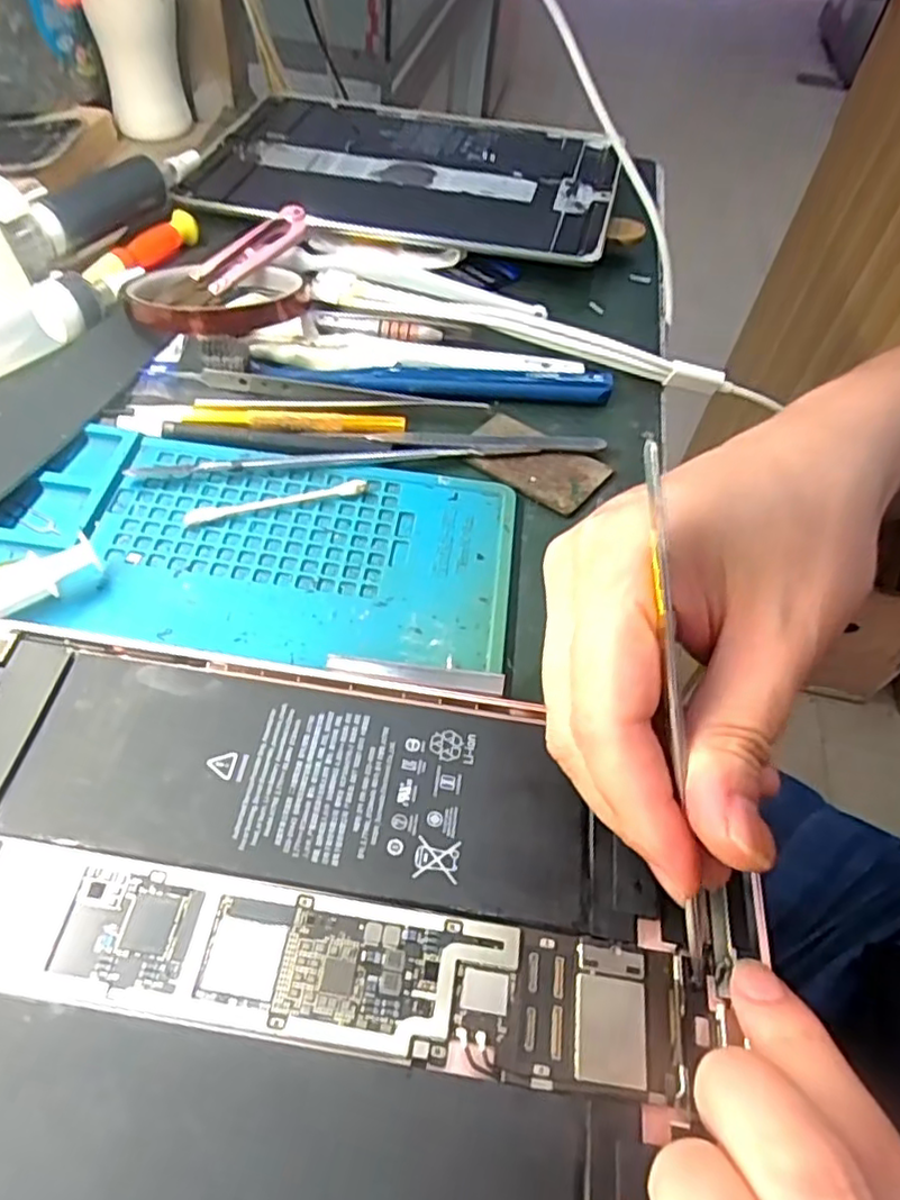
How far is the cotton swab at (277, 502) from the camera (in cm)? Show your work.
Endpoints: (183, 520), (368, 485)
Actual size ≈ 7.4 cm
Apparent size = √((368 − 183)² + (520 − 485)²) = 188 px
Focal length ≈ 690 px
Distance = focal length × actual size ÷ apparent size = 690 × 7.4 ÷ 188 = 27.2 cm
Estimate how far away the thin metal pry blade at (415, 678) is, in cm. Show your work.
Endpoints: (325, 665), (504, 686)
Actual size ≈ 5.8 cm
Apparent size = √((504 − 325)² + (686 − 665)²) = 180 px
Distance = focal length × actual size ÷ apparent size = 690 × 5.8 ÷ 180 = 22.2 cm
